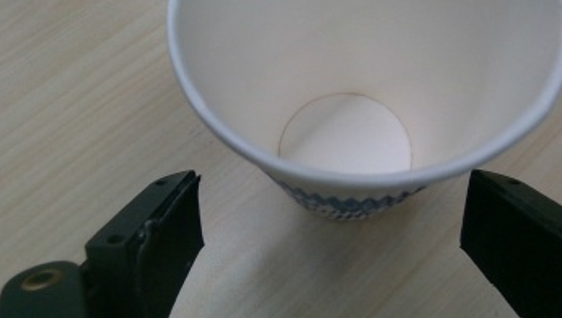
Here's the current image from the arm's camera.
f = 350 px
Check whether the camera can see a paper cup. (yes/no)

Yes

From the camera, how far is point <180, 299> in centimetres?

Around 14.3 cm.

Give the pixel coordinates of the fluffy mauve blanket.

I can't answer that: there isn't a fluffy mauve blanket in the photo.

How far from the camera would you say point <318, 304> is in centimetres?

It's roughly 13.6 cm from the lens.

